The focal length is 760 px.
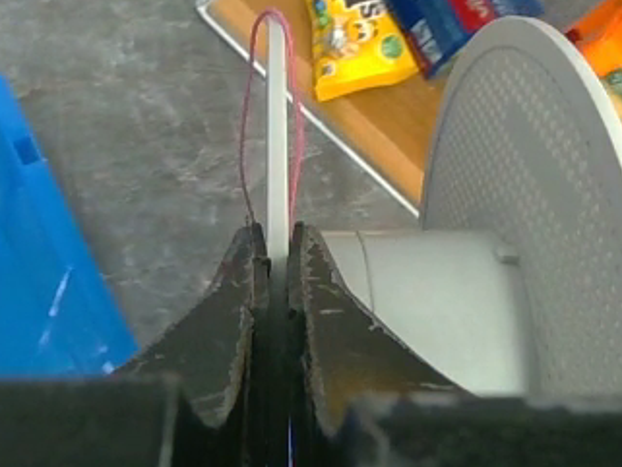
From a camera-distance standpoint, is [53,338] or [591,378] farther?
[53,338]

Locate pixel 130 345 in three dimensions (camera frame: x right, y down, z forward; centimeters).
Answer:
(-7.0, 4.3, 29.9)

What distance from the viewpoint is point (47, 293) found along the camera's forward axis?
0.37 metres

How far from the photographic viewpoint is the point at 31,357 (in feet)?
1.27

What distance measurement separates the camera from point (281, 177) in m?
0.13

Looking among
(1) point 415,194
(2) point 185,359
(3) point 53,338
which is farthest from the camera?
(1) point 415,194

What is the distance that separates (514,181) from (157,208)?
283mm

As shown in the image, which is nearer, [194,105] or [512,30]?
[512,30]

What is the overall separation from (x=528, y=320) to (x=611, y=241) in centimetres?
4.1

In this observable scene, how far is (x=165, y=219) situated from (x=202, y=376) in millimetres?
362

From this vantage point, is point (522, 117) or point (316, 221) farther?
point (316, 221)

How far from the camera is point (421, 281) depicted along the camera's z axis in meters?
0.18

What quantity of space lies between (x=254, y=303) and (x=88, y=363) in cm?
27.4

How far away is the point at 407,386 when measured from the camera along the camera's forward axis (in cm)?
7.9

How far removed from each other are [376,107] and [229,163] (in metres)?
0.11

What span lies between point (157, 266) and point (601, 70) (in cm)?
26.7

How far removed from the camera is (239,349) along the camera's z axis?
9.0cm

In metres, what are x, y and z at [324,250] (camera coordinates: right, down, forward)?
(0.002, 0.003, 0.135)

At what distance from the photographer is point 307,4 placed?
0.49m

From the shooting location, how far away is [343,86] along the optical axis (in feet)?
1.55

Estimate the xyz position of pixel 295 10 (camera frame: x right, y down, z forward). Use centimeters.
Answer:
(-1.0, -14.9, 49.5)

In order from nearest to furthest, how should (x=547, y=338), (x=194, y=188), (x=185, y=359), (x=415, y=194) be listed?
(x=185, y=359)
(x=547, y=338)
(x=194, y=188)
(x=415, y=194)

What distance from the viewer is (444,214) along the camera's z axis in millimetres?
238
